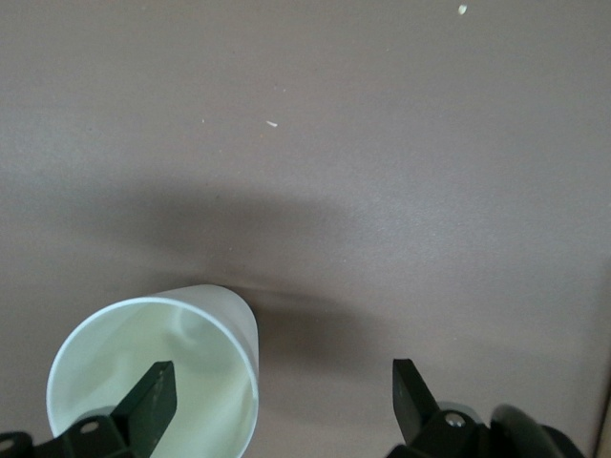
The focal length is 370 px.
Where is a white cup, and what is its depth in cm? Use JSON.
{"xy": [200, 328], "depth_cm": 21.3}
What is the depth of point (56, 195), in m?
0.21
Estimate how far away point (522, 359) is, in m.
0.21
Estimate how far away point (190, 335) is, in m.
0.21
